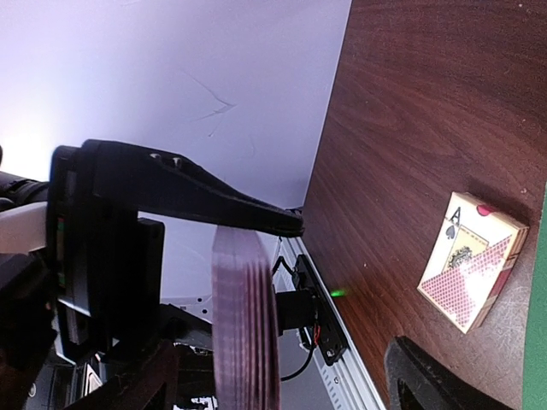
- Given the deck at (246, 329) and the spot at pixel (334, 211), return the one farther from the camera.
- The spot at pixel (334, 211) is the farther one.
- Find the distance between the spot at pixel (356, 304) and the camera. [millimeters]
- The camera is 353 millimeters from the spot at pixel (356, 304).
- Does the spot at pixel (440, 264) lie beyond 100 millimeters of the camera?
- yes
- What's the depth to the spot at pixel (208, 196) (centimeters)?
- It's about 9.9 centimeters away.
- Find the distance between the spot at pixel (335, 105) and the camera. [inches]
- I'd say 16.1 inches.
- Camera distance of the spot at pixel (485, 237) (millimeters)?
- The camera is 165 millimeters from the spot at pixel (485, 237).
